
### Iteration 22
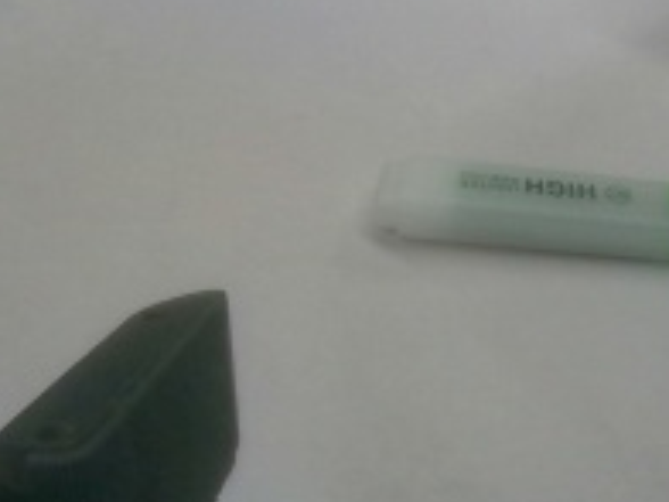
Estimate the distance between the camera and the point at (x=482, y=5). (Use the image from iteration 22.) 0.30 meters

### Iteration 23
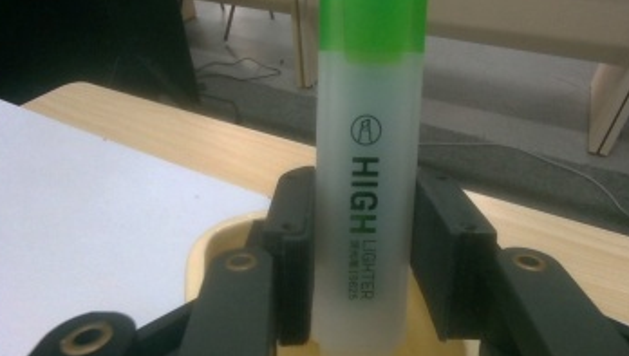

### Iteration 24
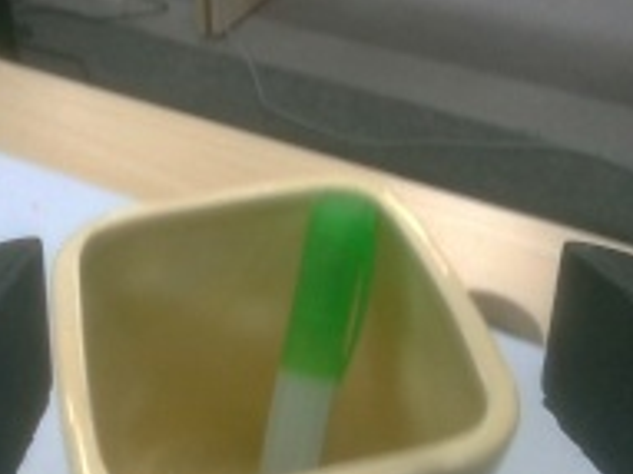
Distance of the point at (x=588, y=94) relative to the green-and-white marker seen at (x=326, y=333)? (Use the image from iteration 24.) 1.72 meters
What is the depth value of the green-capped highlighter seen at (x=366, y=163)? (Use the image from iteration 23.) 0.09 meters
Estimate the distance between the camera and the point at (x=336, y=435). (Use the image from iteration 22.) 0.16 meters
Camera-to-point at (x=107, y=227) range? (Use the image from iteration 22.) 0.22 meters
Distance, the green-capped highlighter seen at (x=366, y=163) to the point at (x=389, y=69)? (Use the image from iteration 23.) 0.02 meters
